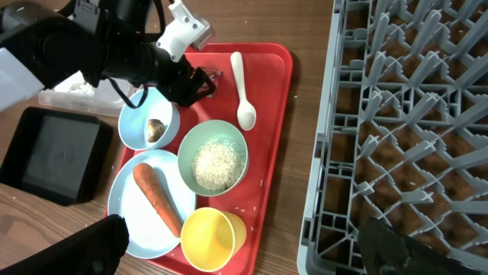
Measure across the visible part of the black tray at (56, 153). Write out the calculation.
Real size: about 19.4 cm
Edges: (41, 196), (72, 113)
Size in pixels = sqrt((72 - 41)^2 + (196 - 113)^2) = 89 px
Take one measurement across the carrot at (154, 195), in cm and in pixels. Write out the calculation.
Real size: about 13.5 cm
Edges: (139, 164), (174, 235)
Size in pixels = sqrt((174 - 139)^2 + (235 - 164)^2) = 79 px
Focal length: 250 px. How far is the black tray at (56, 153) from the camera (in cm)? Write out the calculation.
Distance = focal length * real size / size in pixels = 250 * 19.4 / 89 = 54.5 cm
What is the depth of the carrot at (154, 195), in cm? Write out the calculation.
Distance = focal length * real size / size in pixels = 250 * 13.5 / 79 = 42.7 cm
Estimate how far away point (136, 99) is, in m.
0.458
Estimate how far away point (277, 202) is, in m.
0.375
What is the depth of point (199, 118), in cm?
45.8
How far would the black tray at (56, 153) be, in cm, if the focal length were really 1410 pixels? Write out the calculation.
Distance = focal length * real size / size in pixels = 1410 * 19.4 / 89 = 307.3 cm
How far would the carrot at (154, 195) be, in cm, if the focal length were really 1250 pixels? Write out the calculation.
Distance = focal length * real size / size in pixels = 1250 * 13.5 / 79 = 213.6 cm
